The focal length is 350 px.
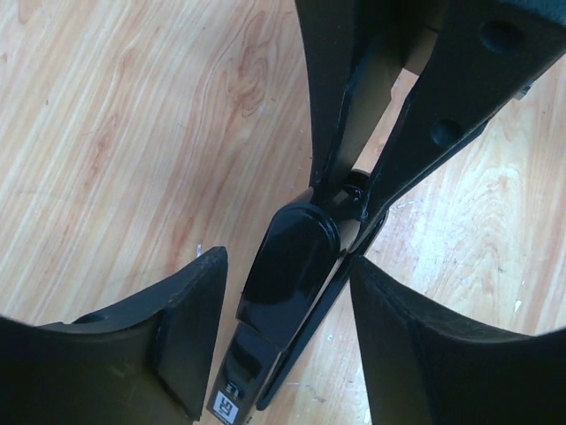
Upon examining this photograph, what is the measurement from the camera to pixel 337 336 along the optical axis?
226mm

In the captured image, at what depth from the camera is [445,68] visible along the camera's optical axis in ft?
0.252

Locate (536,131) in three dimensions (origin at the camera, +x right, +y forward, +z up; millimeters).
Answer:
(181, 249, 61)

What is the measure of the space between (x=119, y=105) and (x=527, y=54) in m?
0.246

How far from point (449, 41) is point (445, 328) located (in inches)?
2.32

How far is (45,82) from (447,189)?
29.3 cm

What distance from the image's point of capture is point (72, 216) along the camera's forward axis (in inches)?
9.05

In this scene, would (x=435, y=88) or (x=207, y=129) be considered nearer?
(x=435, y=88)

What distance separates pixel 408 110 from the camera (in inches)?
3.71

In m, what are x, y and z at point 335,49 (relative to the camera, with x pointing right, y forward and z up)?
(0.013, 0.092, 0.045)

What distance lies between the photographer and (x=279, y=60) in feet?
0.820

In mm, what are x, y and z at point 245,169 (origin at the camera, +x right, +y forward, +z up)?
(-30, 238, 32)

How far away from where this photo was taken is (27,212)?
0.229 meters

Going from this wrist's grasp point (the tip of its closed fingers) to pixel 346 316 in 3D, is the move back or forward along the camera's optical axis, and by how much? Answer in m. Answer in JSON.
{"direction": "forward", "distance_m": 0.078}

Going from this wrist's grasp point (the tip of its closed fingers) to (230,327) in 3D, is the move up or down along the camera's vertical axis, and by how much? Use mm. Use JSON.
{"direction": "down", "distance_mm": 54}

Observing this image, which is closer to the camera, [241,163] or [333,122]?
[333,122]

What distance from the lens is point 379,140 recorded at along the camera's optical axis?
24.5 cm

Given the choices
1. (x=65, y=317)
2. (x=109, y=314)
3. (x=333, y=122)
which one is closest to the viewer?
(x=109, y=314)

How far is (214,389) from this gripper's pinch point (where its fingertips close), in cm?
7.2

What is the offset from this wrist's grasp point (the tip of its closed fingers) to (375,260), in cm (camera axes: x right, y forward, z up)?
(5.9, 8.4, -1.2)

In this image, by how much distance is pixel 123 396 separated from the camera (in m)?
0.063

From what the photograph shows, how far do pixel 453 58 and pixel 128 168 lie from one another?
217 millimetres

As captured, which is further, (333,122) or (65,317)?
(65,317)

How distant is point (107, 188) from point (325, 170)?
0.172 metres

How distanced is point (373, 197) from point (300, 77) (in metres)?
0.156

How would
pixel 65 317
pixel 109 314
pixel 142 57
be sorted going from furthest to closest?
pixel 142 57 > pixel 65 317 > pixel 109 314

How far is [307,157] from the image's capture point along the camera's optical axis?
241 millimetres
